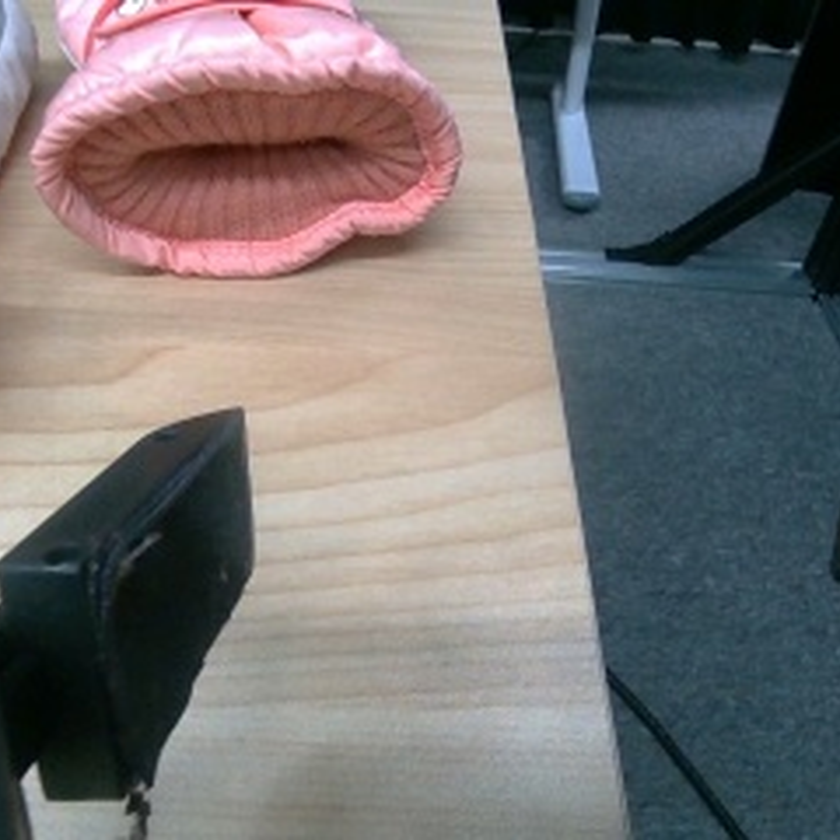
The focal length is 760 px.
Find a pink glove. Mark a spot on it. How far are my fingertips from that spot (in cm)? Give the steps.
Where the fingertips would meet: at (527, 463), depth ≈ 11.2 cm
Pink glove: at (250, 138), depth ≈ 18.0 cm
Ahead = object depth - fingertip depth = 18.0 - 11.2 = 6.8 cm
Right of the fingertips ≈ -6.0 cm
Down from the fingertips ≈ -7.3 cm
Total distance = √(ahead² + right² + down²) = √(6.8² + (-6.0)² + (-7.3)²) = 11.6 cm
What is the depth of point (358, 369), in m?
0.177
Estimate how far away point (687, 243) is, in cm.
122.4
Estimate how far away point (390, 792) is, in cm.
11.3
